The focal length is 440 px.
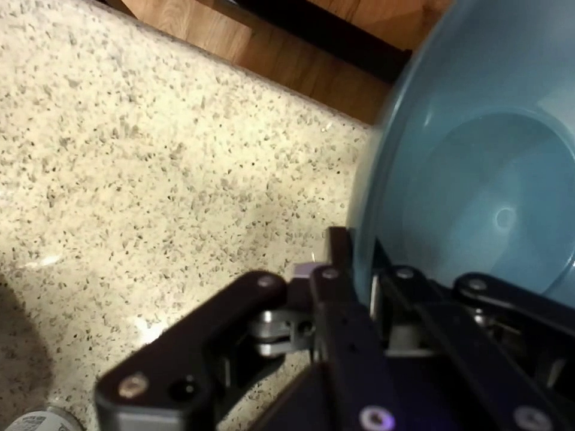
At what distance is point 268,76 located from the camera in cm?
109.4

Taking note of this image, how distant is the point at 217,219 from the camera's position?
0.295 meters

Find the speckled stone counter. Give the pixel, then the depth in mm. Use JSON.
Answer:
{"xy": [154, 150], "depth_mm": 288}

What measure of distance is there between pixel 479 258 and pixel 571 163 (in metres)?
0.062

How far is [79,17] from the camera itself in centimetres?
27.6

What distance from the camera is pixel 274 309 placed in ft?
0.384

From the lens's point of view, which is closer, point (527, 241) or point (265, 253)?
point (527, 241)

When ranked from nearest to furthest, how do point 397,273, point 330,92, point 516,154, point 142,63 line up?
point 397,273 → point 516,154 → point 142,63 → point 330,92

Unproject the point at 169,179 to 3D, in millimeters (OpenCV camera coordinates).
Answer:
(-79, -24, 291)

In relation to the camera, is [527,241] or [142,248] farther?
[142,248]

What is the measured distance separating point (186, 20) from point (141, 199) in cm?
92.3

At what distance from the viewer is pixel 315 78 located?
1099 mm

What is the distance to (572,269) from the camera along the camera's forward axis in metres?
0.227

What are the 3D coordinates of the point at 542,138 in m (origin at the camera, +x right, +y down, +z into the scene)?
(0.118, -0.036, 0.209)

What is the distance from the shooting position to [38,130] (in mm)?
282

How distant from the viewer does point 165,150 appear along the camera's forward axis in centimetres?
28.8

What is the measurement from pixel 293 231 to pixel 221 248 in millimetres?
51

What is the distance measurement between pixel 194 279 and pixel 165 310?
30 millimetres
